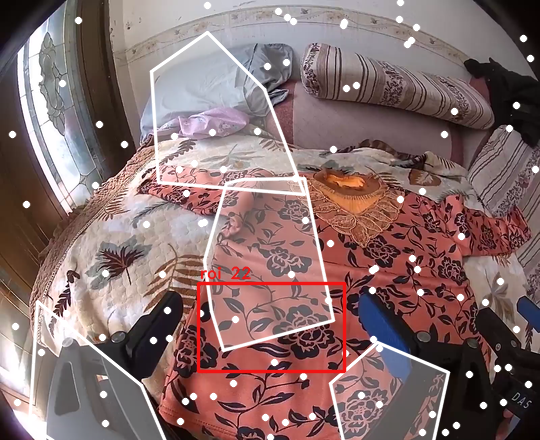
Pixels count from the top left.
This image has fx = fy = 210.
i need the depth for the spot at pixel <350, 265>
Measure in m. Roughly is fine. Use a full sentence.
The spot at pixel <350, 265> is at a depth of 0.31 m.
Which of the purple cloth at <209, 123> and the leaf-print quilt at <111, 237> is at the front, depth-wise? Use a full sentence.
Comparing the purple cloth at <209, 123> with the leaf-print quilt at <111, 237>, the nearer to the camera is the leaf-print quilt.
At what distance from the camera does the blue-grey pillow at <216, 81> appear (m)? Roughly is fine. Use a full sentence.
Seen from the camera, the blue-grey pillow at <216, 81> lies at a depth of 0.60 m.
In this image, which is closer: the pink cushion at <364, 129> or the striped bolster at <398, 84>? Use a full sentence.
Out of the pink cushion at <364, 129> and the striped bolster at <398, 84>, closest to the camera is the striped bolster.
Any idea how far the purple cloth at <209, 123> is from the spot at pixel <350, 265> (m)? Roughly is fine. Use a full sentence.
In the real scene, the purple cloth at <209, 123> and the spot at pixel <350, 265> are separated by 0.56 m, point to point.
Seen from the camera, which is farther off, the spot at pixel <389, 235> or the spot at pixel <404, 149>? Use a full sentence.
As for the spot at pixel <389, 235> and the spot at pixel <404, 149>, the farther away is the spot at pixel <404, 149>.
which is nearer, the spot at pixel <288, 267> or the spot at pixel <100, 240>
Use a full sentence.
In the comparison between the spot at pixel <288, 267> and the spot at pixel <100, 240>, the closer to the camera is the spot at pixel <288, 267>.
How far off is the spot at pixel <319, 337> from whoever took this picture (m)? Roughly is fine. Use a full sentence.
Measured from the camera, the spot at pixel <319, 337> is 0.23 m away.
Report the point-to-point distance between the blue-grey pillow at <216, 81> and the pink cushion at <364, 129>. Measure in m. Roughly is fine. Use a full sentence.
Measured point to point, the blue-grey pillow at <216, 81> and the pink cushion at <364, 129> are 0.55 m apart.
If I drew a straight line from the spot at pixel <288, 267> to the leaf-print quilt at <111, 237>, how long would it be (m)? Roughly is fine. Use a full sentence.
The distance separating the spot at pixel <288, 267> and the leaf-print quilt at <111, 237> is roughly 0.38 m.
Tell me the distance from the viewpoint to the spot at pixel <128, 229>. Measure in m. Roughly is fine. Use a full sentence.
The spot at pixel <128, 229> appears at a camera distance of 0.38 m.
